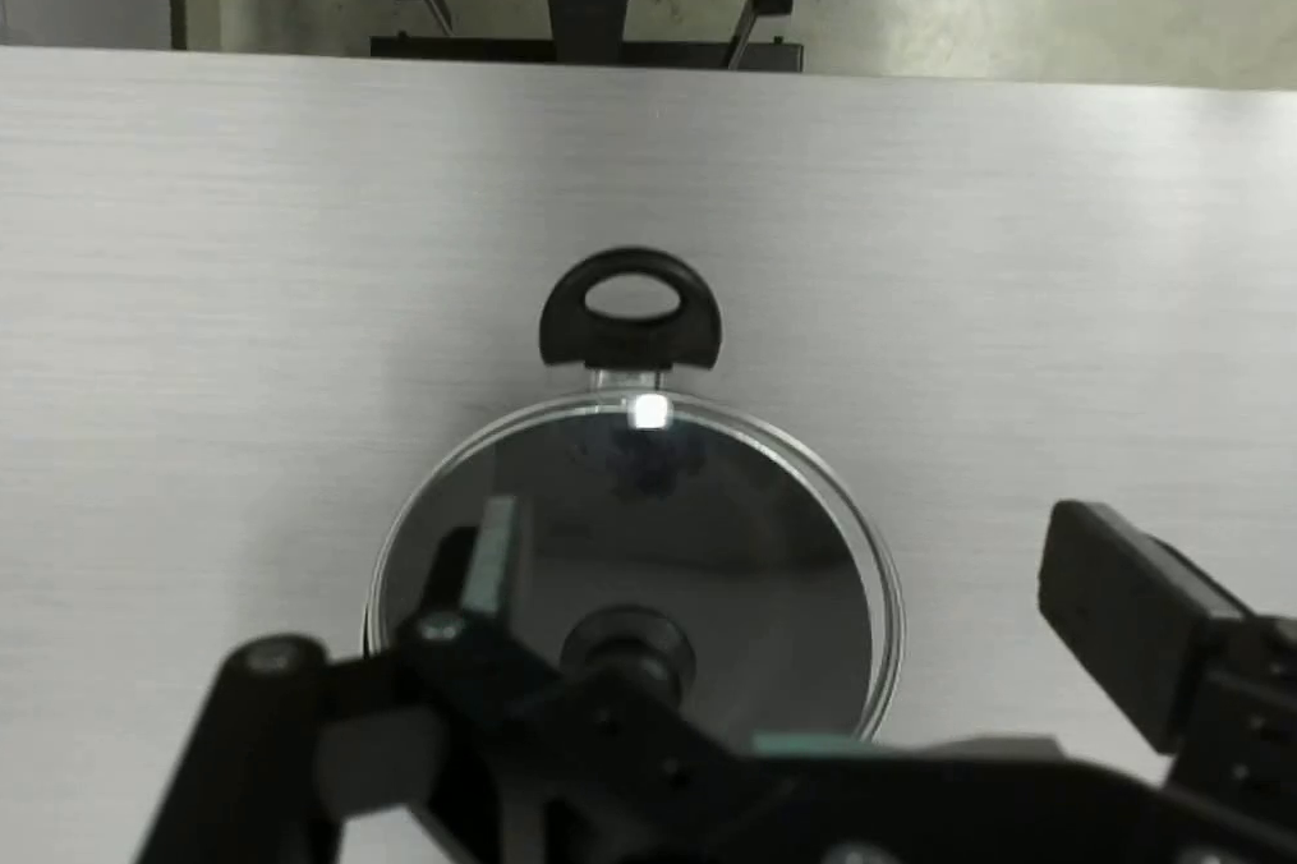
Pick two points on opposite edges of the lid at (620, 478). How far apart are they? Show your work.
True span ≈ 19.3 cm
Edges: (472, 437), (884, 551)
Span in pixels = √((884 − 472)² + (551 − 437)²) = 427 px
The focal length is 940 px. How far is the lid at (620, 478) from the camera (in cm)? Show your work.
Depth = focal length × true span ÷ span in pixels = 940 × 19.3 ÷ 427 = 42.5 cm
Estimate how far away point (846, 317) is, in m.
0.530
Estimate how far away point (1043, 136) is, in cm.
51.3
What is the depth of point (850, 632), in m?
0.437
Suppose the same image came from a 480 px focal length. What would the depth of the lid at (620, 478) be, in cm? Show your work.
Depth = focal length × true span ÷ span in pixels = 480 × 19.3 ÷ 427 = 21.7 cm
